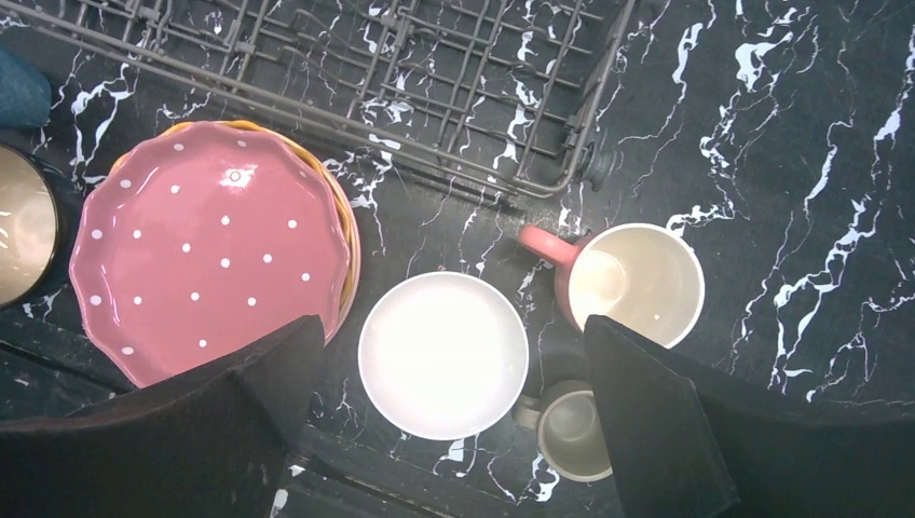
Prompt: Should someone who says the pink mug appears right of the gripper in the wrist camera view be corrected?
Response: no

Prompt: Once the photo is flipped left to right, which side of the frame holds the pink mug, left or right?
Response: left

